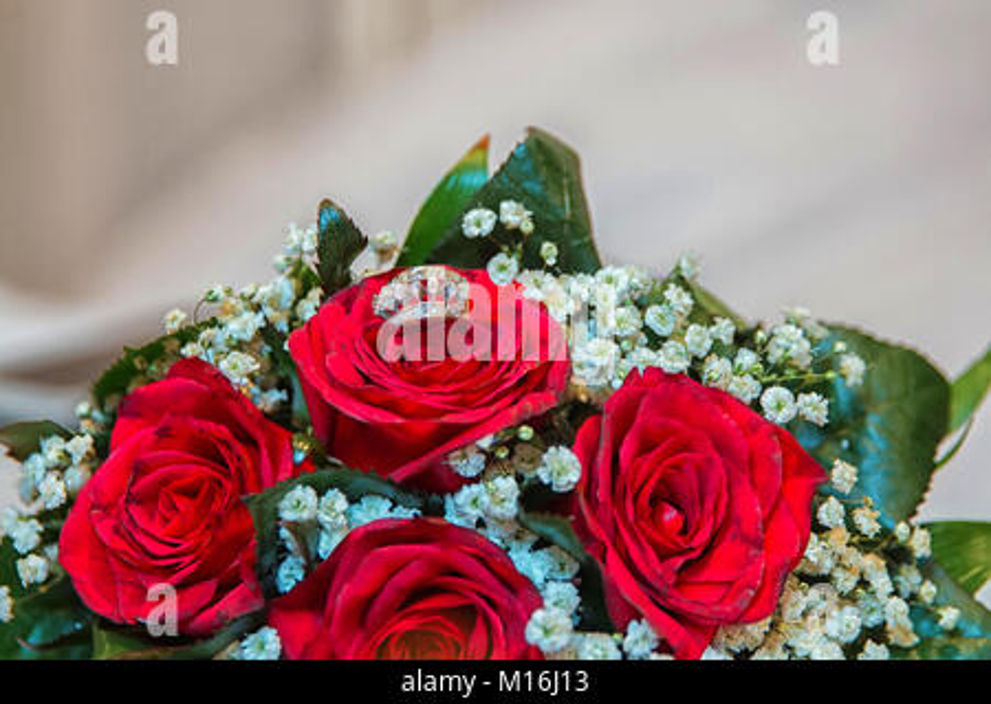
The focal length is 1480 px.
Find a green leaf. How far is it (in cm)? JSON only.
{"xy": [884, 425], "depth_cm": 37.7}
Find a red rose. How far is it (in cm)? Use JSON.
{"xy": [690, 507], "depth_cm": 31.3}
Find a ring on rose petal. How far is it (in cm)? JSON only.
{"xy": [423, 295], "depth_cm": 32.1}
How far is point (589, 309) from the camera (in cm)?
34.8
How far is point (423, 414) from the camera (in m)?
0.306
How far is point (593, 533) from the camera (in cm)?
30.1
